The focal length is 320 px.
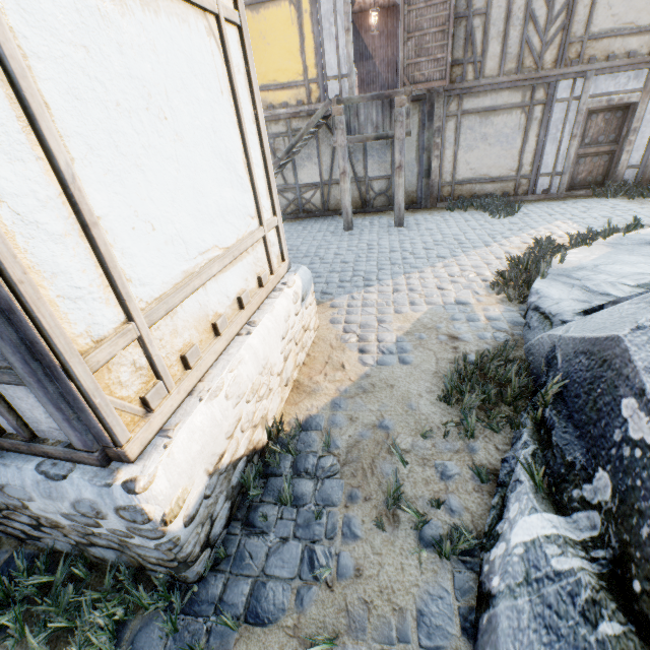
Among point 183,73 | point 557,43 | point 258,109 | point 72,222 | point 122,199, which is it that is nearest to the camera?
point 72,222

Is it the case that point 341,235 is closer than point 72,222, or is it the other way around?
point 72,222

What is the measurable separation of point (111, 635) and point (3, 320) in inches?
79.1

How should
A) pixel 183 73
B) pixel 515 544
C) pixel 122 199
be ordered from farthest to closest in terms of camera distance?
pixel 183 73, pixel 515 544, pixel 122 199

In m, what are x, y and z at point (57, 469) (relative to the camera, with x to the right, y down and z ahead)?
(-1.60, 0.86, 1.94)

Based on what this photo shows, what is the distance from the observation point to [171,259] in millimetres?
2236

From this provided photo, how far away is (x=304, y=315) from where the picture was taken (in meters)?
4.20

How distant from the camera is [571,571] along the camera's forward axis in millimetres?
1851

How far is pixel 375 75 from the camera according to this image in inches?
505

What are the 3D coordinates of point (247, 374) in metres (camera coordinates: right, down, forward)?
(-0.66, 0.42, 2.77)

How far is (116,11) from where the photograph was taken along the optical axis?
1779 millimetres

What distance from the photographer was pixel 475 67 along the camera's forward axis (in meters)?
8.25

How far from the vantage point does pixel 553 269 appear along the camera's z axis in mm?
4934

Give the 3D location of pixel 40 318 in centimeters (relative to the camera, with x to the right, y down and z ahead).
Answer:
(-124, -3, 142)

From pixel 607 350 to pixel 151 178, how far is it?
339 centimetres

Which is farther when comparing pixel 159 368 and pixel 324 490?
pixel 324 490

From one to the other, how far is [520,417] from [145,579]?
330cm

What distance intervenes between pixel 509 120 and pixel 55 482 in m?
11.5

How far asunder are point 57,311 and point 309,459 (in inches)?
87.7

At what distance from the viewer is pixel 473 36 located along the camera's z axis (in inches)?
313

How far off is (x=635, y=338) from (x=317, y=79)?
32.0 ft

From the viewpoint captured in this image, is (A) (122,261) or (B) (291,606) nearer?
(A) (122,261)

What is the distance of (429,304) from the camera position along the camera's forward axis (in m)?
5.11
